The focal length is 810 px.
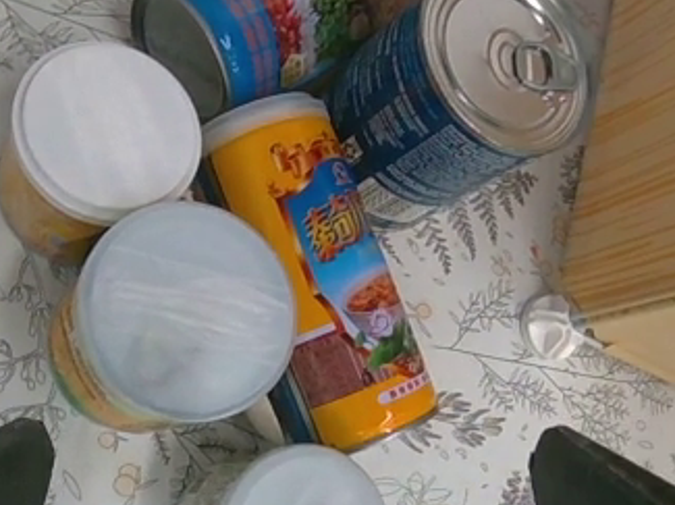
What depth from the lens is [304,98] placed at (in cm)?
33.7

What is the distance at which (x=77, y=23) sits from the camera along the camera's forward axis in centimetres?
36.7

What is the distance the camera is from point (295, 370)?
319 mm

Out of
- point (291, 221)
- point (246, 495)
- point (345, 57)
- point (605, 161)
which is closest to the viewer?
point (246, 495)

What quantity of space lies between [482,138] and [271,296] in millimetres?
102

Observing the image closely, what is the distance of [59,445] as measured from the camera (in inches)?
12.40

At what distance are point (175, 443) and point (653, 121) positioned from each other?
29.7 centimetres

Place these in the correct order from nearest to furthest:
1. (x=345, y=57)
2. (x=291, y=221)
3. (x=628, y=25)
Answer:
(x=291, y=221)
(x=345, y=57)
(x=628, y=25)

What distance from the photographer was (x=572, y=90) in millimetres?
344

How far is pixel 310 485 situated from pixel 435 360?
139 millimetres

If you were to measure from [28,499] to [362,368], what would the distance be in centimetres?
19.2

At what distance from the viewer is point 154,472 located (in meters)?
0.33

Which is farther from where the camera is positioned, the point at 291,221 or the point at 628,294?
the point at 628,294

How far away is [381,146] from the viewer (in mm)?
348

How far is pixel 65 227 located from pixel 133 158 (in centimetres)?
3.7

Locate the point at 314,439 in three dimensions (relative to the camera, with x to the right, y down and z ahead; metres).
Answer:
(-0.009, 0.075, 0.320)

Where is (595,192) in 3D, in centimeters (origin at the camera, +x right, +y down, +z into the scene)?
(14.2, -3.2, 45.8)

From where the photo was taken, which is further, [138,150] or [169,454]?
[169,454]

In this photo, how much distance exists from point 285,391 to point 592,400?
0.685ft

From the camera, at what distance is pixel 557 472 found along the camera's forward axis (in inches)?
5.31

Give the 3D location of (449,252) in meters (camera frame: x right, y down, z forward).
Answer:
(0.059, 0.001, 0.430)

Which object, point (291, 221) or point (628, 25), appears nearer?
point (291, 221)

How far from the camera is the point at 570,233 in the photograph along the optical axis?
1.520ft
